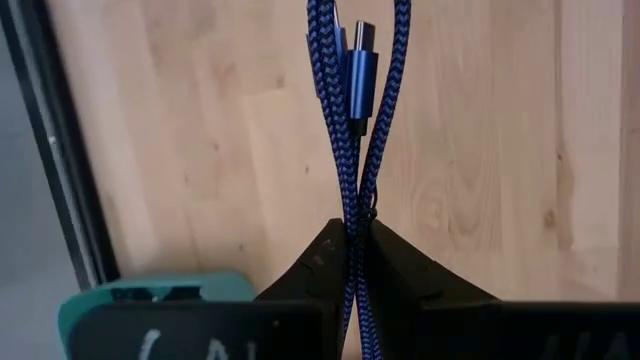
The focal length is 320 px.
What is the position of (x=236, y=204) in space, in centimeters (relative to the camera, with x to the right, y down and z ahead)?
(-9.2, 2.3, 34.5)

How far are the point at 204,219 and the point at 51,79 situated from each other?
0.227 metres

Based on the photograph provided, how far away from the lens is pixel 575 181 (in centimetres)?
27.7

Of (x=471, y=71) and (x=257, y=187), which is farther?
(x=257, y=187)

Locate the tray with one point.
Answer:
(150, 294)

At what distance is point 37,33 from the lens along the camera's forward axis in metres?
0.345

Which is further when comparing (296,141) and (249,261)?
(249,261)

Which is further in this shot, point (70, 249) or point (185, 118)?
point (70, 249)

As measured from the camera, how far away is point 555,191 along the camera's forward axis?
11.07 inches

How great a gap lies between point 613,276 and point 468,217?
13.4cm

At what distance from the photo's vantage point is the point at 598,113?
0.265 metres

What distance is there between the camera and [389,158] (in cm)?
30.4

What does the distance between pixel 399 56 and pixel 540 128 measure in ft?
0.804

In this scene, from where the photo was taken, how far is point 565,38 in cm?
26.0

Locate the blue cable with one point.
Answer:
(349,119)

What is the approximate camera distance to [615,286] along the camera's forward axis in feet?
0.936

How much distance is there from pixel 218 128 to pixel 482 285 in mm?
304

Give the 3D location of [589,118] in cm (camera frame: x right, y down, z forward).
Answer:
(22.2, -5.4, 26.6)

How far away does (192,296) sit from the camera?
0.324m
